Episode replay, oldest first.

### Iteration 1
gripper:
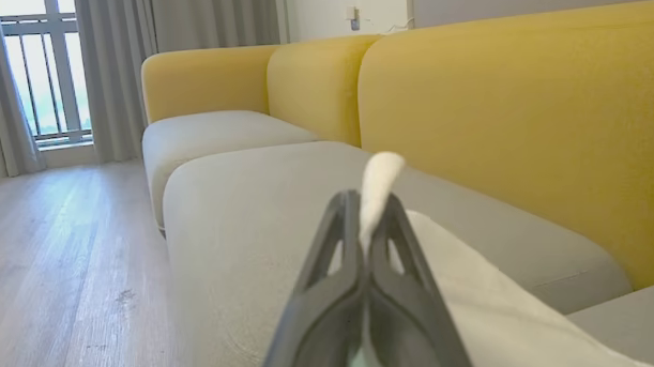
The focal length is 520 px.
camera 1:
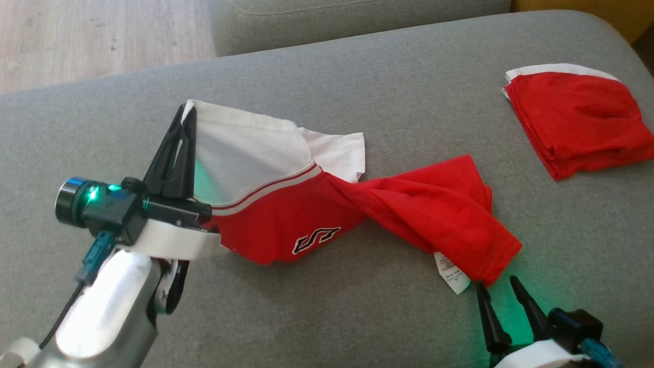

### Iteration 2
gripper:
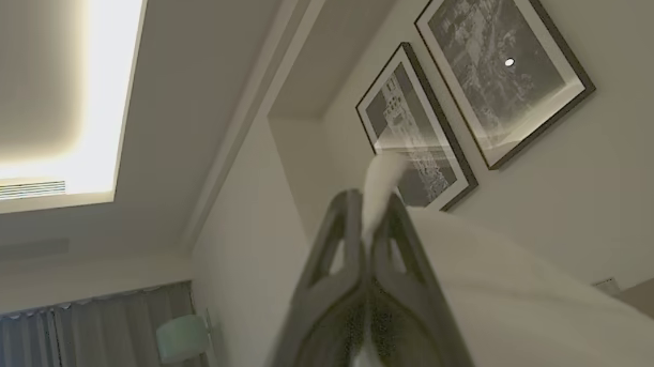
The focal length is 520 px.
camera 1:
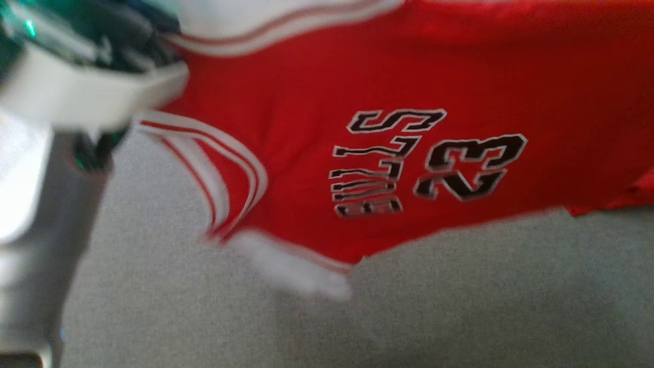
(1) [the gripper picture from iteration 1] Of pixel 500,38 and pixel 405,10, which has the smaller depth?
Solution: pixel 500,38
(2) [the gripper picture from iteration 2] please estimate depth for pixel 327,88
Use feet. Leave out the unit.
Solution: 7.6
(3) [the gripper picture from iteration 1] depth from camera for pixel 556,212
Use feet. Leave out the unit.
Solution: 2.8
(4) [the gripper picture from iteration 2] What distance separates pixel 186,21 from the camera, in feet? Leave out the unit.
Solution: 6.7
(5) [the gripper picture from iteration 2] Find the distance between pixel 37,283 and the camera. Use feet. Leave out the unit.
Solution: 11.3
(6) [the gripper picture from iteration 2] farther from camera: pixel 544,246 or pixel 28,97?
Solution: pixel 28,97
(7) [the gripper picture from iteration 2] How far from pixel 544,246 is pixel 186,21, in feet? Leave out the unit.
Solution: 5.0
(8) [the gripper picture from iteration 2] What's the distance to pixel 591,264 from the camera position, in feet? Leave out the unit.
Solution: 4.4
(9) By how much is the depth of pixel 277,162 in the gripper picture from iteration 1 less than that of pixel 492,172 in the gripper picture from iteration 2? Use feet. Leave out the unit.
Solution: 1.1
